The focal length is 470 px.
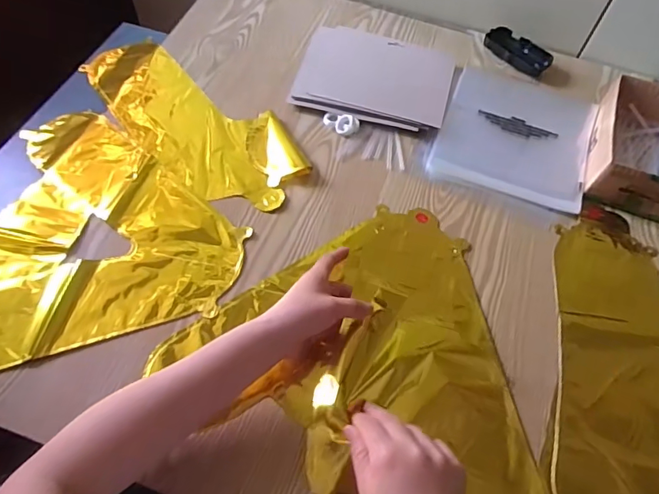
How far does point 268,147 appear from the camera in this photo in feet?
2.004

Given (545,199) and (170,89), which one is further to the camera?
(170,89)

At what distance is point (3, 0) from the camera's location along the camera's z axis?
3.015 feet

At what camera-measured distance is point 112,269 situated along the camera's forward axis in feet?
1.760

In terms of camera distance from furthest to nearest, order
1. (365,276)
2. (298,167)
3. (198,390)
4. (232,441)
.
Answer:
(298,167) > (365,276) > (232,441) > (198,390)

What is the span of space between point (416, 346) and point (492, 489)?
14.9 centimetres

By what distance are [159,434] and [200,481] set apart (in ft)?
0.239

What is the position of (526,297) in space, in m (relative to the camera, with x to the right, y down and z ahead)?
(0.231, 0.059, 0.555)

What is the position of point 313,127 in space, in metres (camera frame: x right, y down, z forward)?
(-0.023, -0.170, 0.673)

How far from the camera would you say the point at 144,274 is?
1.760 ft

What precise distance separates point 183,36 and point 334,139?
0.319 metres

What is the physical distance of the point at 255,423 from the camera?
46.3cm

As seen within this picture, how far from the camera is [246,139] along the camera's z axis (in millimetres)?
648

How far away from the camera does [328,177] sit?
0.632 meters

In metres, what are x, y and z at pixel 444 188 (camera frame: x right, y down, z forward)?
(0.153, -0.078, 0.631)

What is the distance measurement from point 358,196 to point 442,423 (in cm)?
29.3

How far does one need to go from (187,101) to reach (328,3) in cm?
32.4

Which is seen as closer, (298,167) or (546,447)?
(546,447)

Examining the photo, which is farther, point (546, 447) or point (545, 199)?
point (545, 199)

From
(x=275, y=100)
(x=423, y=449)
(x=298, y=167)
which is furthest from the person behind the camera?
(x=275, y=100)

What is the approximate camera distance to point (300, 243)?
22.77 inches

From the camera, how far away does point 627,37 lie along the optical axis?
765mm

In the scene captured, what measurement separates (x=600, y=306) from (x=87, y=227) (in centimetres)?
61.3
